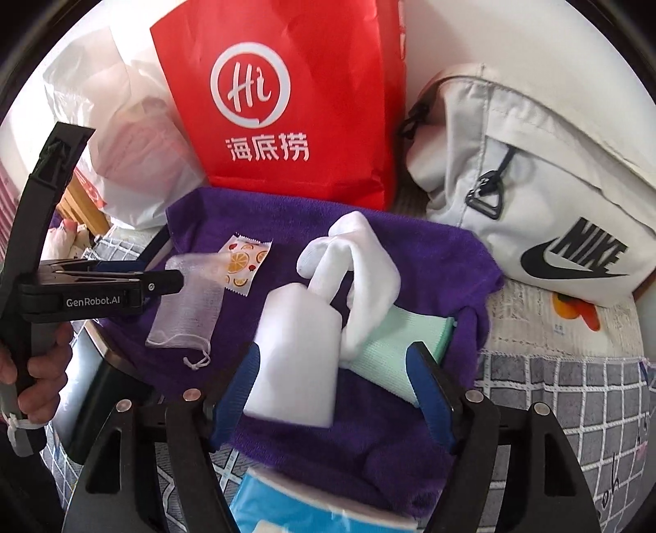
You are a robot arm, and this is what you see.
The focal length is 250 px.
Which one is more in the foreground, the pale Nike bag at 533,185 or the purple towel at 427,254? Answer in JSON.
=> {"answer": "pale Nike bag"}
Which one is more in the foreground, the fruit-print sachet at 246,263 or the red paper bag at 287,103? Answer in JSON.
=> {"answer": "red paper bag"}
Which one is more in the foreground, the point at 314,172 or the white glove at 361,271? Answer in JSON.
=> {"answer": "white glove at 361,271"}
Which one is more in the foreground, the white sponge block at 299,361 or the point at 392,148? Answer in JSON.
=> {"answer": "white sponge block at 299,361"}
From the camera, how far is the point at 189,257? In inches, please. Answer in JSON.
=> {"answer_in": 9.4}
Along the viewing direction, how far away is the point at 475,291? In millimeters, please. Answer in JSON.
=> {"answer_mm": 161}
